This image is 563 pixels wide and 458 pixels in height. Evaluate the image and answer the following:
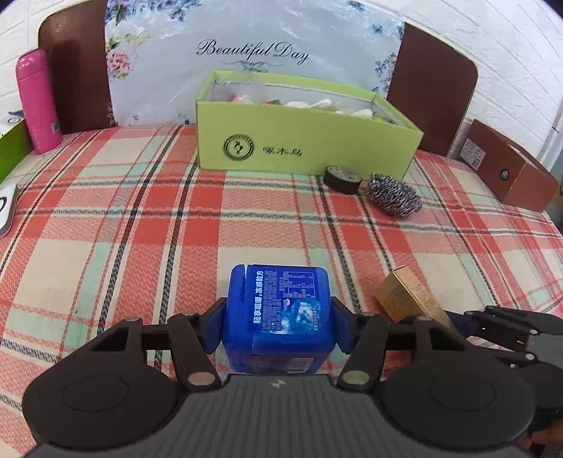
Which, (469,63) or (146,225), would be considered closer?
(146,225)

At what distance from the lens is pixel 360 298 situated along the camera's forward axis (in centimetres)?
21.5

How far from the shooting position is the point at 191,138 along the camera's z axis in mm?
352

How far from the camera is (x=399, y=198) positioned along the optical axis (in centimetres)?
27.9

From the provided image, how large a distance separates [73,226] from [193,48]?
30.7cm

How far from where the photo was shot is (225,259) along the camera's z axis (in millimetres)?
225

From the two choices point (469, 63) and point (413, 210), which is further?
point (469, 63)

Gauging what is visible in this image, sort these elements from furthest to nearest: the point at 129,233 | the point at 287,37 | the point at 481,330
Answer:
the point at 287,37, the point at 129,233, the point at 481,330

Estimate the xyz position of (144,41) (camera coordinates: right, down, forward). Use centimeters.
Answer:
(-20.7, -30.6, 28.0)

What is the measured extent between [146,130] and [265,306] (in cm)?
37.8

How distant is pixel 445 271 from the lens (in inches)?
10.03

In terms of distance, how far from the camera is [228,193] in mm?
280

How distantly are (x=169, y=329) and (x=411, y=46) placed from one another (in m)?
0.52

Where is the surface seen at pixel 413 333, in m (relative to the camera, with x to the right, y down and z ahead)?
(0.049, 0.035, 0.082)

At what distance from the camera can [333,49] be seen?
1.095 feet

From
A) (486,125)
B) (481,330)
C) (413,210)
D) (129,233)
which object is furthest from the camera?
(486,125)

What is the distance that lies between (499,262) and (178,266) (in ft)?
1.38

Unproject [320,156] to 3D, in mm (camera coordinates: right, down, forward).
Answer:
(52, -100, 306)

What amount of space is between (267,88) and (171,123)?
17.9 centimetres

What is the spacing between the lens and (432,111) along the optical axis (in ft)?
1.37

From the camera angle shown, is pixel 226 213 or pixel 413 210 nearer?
pixel 226 213

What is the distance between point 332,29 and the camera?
0.31m

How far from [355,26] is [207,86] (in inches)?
10.27
